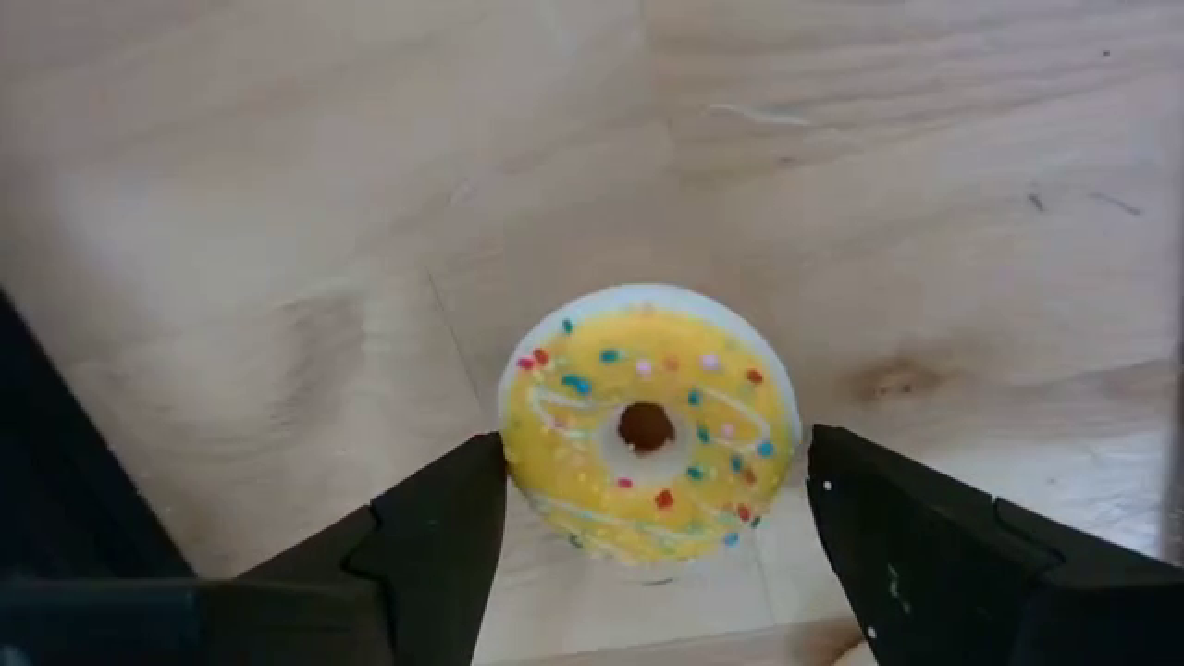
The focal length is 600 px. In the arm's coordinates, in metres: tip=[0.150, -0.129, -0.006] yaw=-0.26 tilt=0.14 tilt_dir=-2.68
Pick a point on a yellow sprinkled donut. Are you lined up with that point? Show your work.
Yellow sprinkled donut: at (648, 409)
Spot straight below the gripper: (652, 443)
Error right in the image ≈ -0.001 m
Error up in the image ≈ 0.008 m
Image right, in the arm's axes = (cos(yaw), sin(yaw)) = (cos(-0.26), sin(-0.26)) = (0.966, -0.257)
Image up, in the arm's axes = (-sin(yaw), cos(yaw)) = (0.257, 0.966)
Move = error right × image right + error up × image up = -0.001 × (0.966, -0.257) + 0.008 × (0.257, 0.966) = (0.001, 0.008) m
Goal = tip + move = (0.150, -0.129) + (0.001, 0.008) = (0.151, -0.121) m
Length of the move = √(0.001² + 0.008²) = 0.008 m
Lined up (within 0.02 m)? 0.008 < 0.02, so yes
